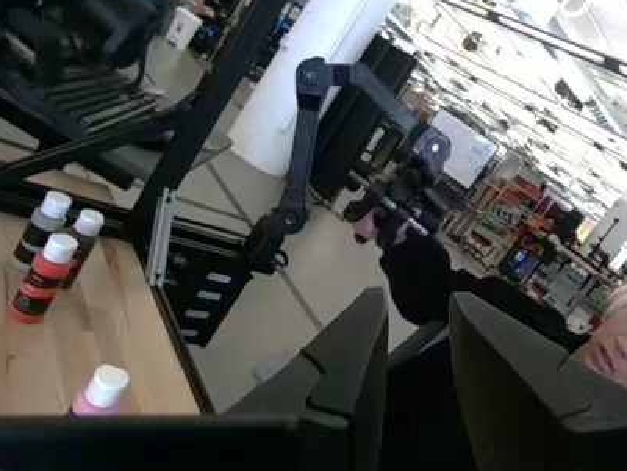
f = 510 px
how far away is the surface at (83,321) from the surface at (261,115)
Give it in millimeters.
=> 3072 millimeters
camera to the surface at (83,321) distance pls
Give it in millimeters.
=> 517 millimeters
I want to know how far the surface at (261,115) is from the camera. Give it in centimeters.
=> 345.4 centimeters
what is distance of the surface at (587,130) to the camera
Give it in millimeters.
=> 3814 millimeters
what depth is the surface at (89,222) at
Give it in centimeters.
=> 49.6 centimeters
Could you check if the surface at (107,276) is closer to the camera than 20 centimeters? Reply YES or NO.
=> NO
